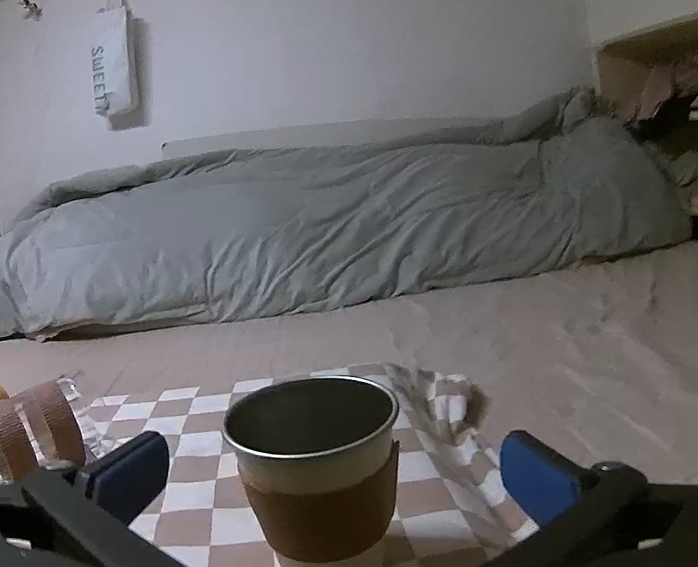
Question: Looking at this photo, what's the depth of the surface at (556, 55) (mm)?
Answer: It's 1523 mm away.

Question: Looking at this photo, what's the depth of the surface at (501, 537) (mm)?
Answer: It's 301 mm away.

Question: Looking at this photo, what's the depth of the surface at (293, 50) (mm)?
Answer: It's 1419 mm away.

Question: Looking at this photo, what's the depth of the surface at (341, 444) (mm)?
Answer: It's 270 mm away.

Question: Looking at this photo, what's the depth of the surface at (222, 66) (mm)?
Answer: It's 1399 mm away.

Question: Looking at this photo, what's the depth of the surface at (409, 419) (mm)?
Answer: It's 441 mm away.

